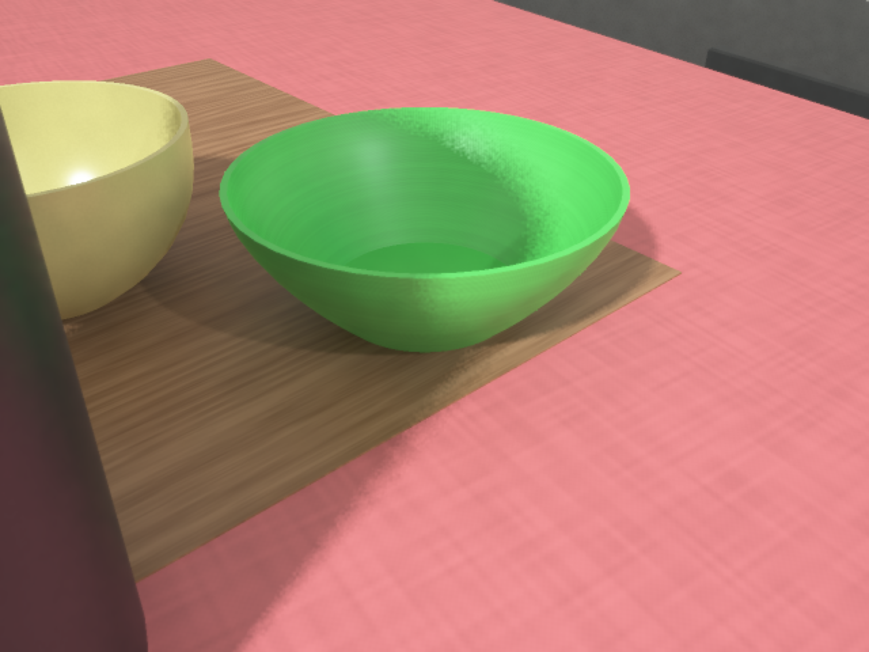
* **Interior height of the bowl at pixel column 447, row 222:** 1.6 inches
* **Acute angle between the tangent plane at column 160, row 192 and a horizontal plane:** 86°
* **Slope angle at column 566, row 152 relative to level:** 72°
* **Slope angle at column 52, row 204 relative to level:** 89°
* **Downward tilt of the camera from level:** 34°
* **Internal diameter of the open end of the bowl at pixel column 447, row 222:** 4.7 inches
